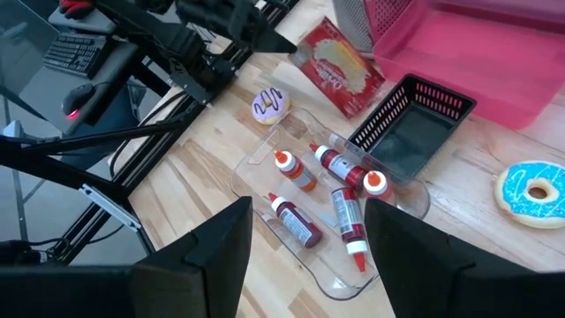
<question>The small black basket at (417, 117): nearer than 70 cm to the end effector's fingertips?
1. Yes 2. No</question>
<answer>1.</answer>
<question>Relative to the TCP, is the white cap at (377, 190) off to the right?
1. Yes 2. No</question>
<answer>1.</answer>
<question>Under 17 cm from my fingertips to the blue-iced donut?
1. No 2. Yes</question>
<answer>1.</answer>
<question>How far forward, along the gripper's axis, is the popcorn packet from the tips of the jaws?
1. 20.4 cm 2. 42.0 cm 3. 9.9 cm</question>
<answer>2.</answer>
